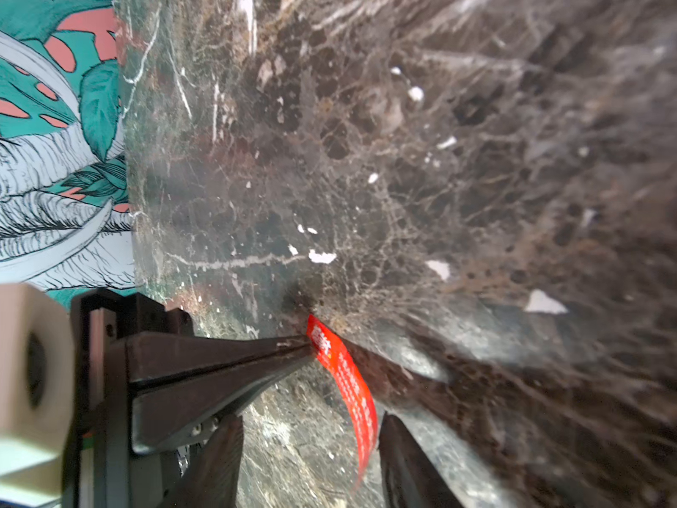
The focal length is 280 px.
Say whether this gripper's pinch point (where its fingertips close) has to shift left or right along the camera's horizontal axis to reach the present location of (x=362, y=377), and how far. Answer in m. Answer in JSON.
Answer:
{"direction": "right", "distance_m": 0.020}

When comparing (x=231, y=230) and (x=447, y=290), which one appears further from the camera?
(x=231, y=230)

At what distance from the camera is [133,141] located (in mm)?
417

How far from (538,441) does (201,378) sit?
116 millimetres

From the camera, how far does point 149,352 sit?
11.1 cm

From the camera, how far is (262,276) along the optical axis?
0.586 feet

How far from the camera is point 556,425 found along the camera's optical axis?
3.15 inches

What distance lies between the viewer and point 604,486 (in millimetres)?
75

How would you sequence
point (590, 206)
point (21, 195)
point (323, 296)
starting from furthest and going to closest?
point (21, 195), point (323, 296), point (590, 206)

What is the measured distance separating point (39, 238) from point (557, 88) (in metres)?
0.699

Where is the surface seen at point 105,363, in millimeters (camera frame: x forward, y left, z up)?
(109, 99, -43)

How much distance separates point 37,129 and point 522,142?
0.678 m

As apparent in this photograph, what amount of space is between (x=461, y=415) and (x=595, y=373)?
0.127ft

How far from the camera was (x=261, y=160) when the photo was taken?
16.7cm

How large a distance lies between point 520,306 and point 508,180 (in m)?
0.032

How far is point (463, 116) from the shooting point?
89 mm

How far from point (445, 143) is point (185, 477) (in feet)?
0.361

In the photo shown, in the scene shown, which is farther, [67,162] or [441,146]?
[67,162]

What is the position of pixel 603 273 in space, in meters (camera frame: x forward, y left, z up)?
(0.072, -0.060, -0.004)

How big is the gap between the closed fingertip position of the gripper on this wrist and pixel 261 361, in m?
0.041

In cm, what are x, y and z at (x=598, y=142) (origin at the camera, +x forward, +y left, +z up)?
(7.1, -5.7, 2.3)

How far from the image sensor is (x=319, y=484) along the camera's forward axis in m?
0.156

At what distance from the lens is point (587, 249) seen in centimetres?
7.3

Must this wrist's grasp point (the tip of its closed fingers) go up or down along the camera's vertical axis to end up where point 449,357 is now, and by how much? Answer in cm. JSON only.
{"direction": "up", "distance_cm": 2.1}

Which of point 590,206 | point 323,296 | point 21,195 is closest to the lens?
point 590,206

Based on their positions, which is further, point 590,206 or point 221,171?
point 221,171

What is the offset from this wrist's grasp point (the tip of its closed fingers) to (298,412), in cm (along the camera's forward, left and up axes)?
(7.1, 1.5, -3.5)
